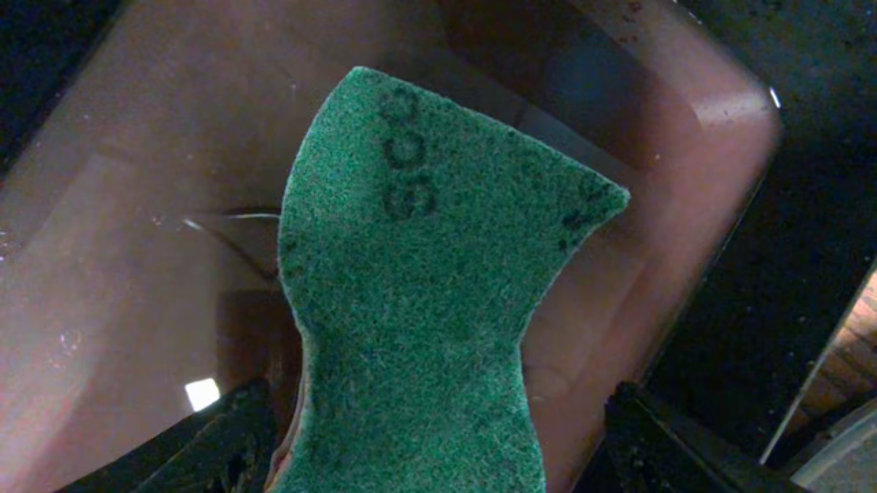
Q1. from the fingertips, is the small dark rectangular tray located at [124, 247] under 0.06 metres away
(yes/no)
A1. no

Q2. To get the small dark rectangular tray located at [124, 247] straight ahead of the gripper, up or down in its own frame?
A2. up

